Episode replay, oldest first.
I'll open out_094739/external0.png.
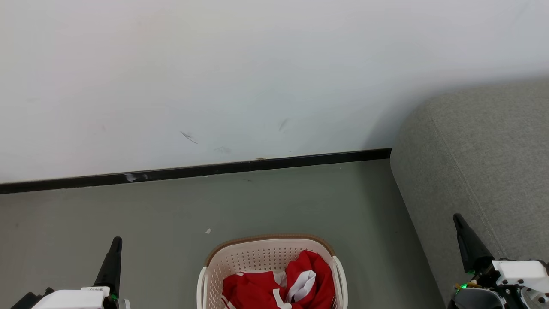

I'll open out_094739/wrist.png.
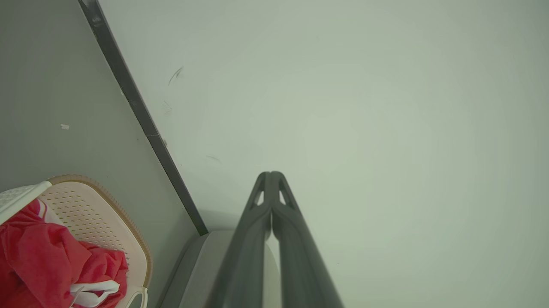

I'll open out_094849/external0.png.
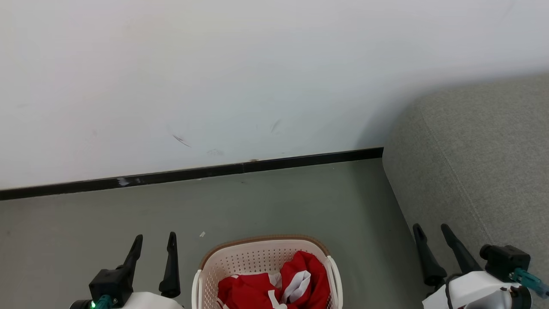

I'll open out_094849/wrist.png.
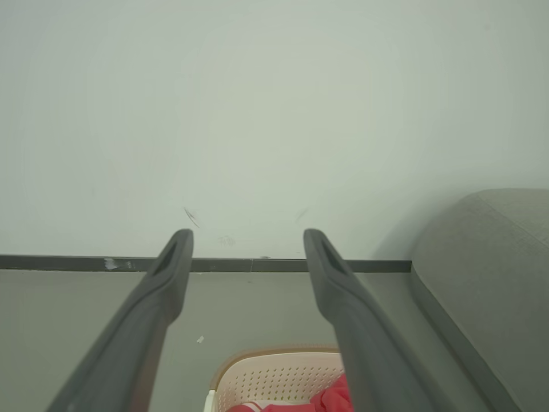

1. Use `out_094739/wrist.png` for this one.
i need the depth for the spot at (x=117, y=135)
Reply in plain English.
The camera is 0.535 m from the spot at (x=117, y=135).
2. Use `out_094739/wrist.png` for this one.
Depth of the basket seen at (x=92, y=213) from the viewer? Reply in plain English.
0.369 m or so.
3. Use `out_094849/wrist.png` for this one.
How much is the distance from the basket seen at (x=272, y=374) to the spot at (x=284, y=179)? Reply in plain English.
The distance is about 0.359 m.
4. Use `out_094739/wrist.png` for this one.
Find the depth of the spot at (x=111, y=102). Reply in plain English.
About 0.523 m.
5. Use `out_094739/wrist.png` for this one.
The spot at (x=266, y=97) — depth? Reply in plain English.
Its depth is about 0.534 m.
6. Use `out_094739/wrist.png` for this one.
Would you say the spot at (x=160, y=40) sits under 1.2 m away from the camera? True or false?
true
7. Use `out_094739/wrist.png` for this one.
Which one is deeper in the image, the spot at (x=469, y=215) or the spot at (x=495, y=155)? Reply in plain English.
The farther one is the spot at (x=469, y=215).
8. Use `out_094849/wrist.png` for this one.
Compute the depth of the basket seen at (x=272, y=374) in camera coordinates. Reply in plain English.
Somewhere near 0.445 m.
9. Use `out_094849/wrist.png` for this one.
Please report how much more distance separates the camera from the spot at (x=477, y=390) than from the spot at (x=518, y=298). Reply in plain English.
Looks like 0.103 m.
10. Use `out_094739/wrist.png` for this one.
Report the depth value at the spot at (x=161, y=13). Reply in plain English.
I'd say 0.453 m.
